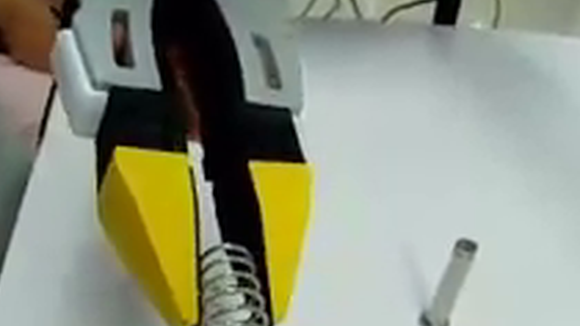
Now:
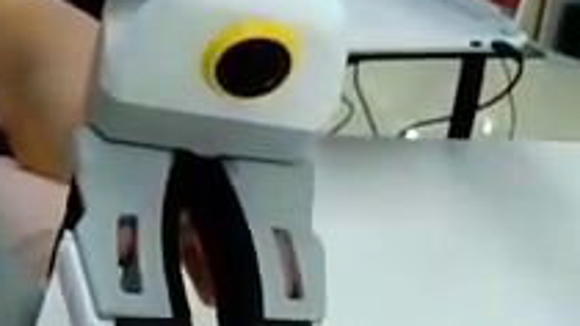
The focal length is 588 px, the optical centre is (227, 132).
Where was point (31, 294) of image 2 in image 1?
[22, 165]
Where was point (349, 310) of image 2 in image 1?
[331, 176]
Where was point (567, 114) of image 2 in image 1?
[557, 22]
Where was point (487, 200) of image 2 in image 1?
[470, 82]
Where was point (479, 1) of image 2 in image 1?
out of view
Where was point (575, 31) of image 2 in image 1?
out of view
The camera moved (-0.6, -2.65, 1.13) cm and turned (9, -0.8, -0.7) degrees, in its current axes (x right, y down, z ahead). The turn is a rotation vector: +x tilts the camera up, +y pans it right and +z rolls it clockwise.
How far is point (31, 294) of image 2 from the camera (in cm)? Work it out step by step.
Same point in image 1: (22, 165)
Lens distortion: too large to triangulate
Estimated depth ≈ 36.6 cm
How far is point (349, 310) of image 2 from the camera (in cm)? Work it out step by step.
Same point in image 1: (331, 176)
Lens distortion: too large to triangulate
Estimated depth ≈ 37.8 cm
